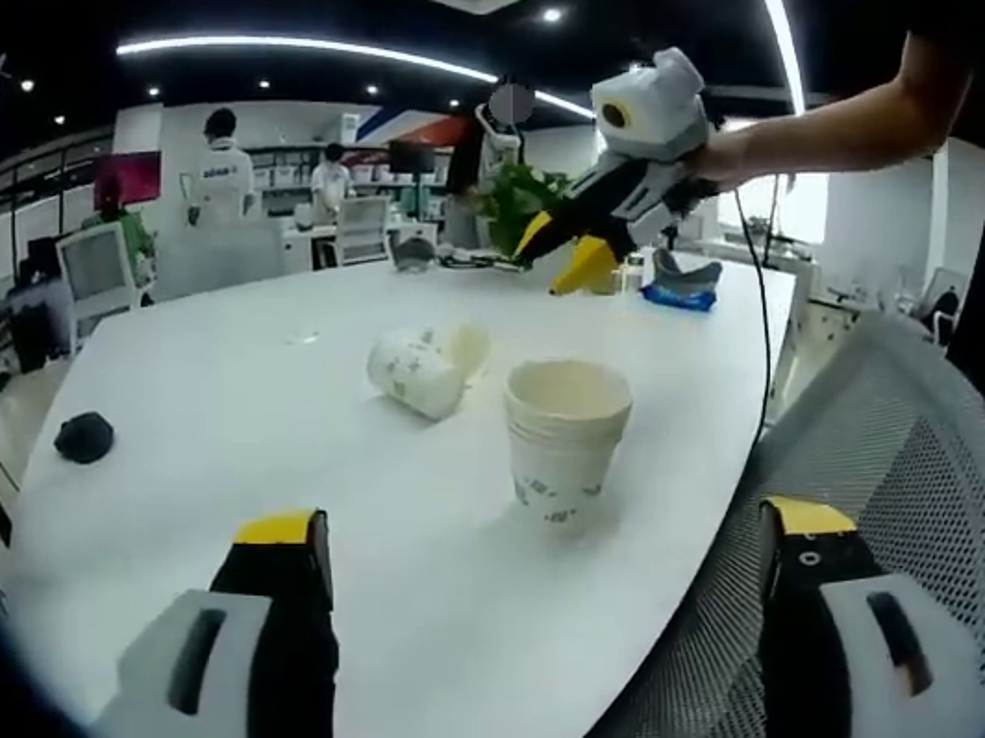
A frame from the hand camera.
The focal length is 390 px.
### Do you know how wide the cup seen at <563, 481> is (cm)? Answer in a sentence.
I'd say 5.9 centimetres.

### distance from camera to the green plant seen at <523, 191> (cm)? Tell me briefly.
Depth: 84.4 centimetres.

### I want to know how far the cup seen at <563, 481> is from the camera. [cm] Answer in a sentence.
I'd say 20.8 centimetres.

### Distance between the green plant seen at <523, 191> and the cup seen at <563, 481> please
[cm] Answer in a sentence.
It's about 75.1 centimetres.

